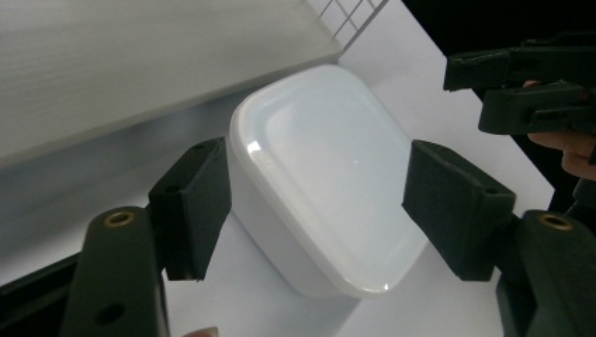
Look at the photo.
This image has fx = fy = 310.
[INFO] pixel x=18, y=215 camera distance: 13.8 cm
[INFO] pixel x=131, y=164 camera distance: 17.1 cm
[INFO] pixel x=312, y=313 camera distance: 18.8 cm
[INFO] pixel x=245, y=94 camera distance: 23.4 cm
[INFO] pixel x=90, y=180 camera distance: 15.8 cm
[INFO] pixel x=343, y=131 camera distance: 17.6 cm
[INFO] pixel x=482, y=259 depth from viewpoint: 8.0 cm
